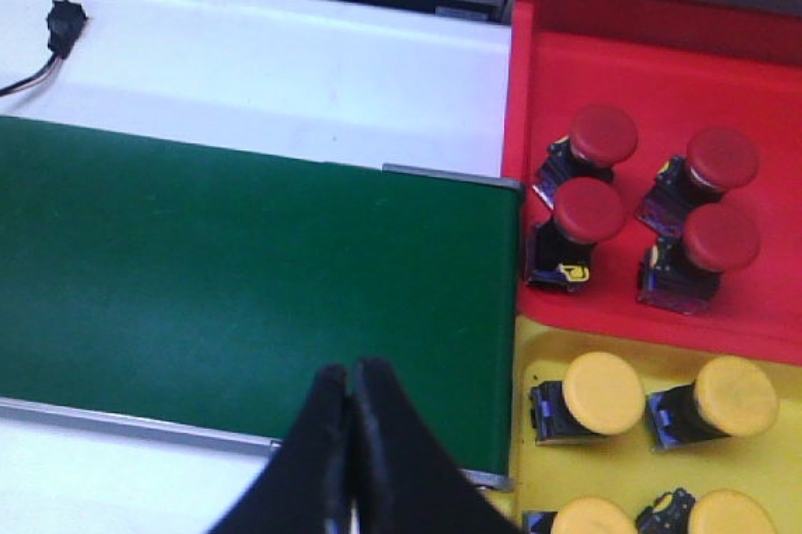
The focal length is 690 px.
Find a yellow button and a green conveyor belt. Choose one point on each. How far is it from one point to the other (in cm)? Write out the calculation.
Yellow button: at (732, 531), depth ≈ 30.6 cm
Green conveyor belt: at (91, 269), depth ≈ 34.8 cm
Gap across the image ≈ 31.8 cm
Depth gap = 34.8 - 30.6 = 4.2 cm
Total distance = √(gap across the image² + depth gap²) = √(31.8² + 4.2²) = 32.1 cm
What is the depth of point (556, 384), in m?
0.357
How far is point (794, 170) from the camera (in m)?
0.465
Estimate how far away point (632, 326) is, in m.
0.384
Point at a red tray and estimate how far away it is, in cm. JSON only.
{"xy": [687, 68], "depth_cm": 49.8}
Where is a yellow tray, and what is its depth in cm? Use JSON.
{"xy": [622, 470], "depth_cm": 38.0}
